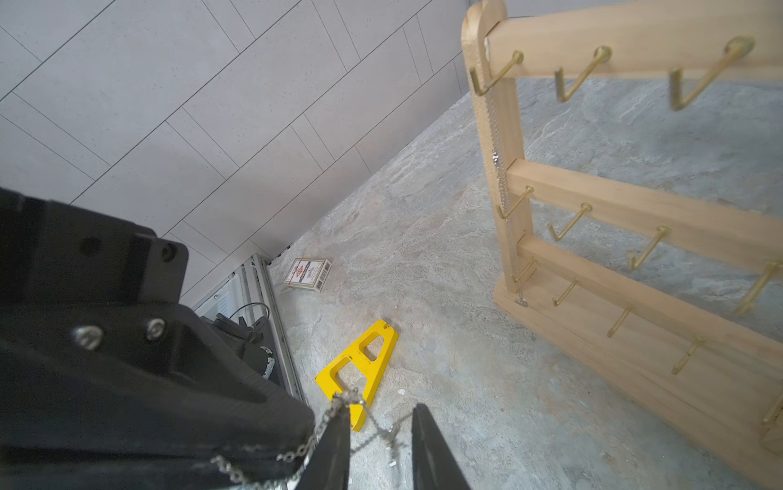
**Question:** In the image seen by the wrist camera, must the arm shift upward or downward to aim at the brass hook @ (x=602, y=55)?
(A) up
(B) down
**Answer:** A

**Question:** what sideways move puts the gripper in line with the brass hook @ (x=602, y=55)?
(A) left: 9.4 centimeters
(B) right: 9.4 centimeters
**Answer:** B

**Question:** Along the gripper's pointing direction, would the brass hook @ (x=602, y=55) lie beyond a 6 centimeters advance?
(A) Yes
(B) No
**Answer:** A

